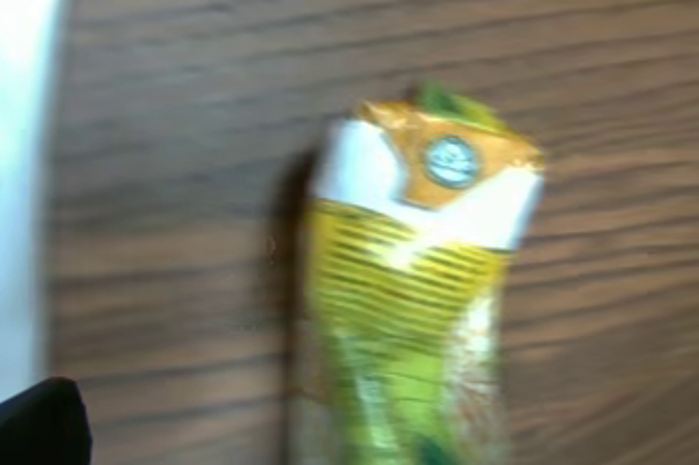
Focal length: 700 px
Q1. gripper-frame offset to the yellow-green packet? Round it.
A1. 0 cm left; 1 cm up; 5 cm forward

